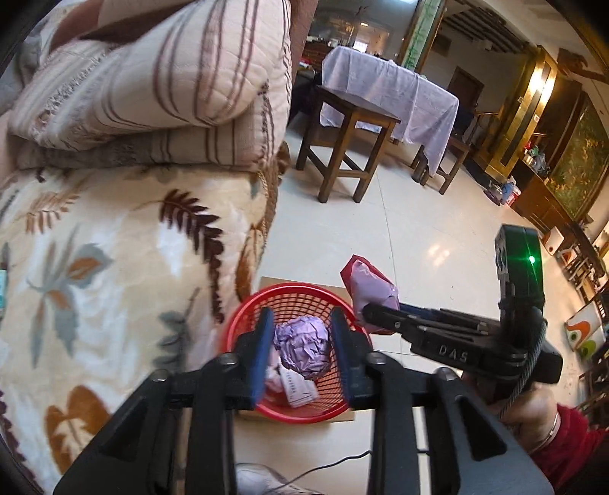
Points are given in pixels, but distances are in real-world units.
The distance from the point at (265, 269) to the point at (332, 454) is 23.3in.
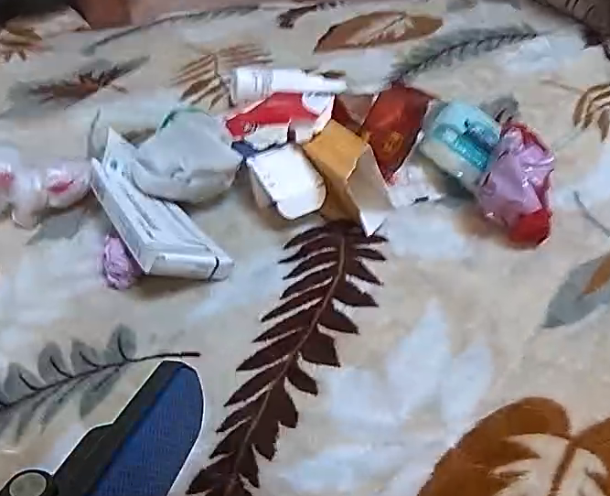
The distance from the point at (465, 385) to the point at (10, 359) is 9.0in.
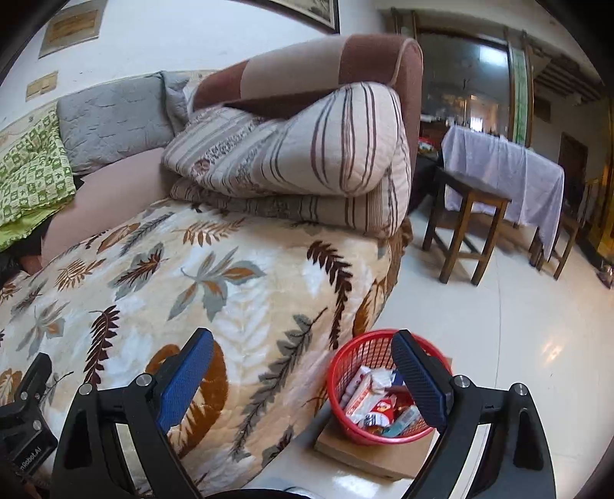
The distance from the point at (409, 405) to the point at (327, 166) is 16.1in.
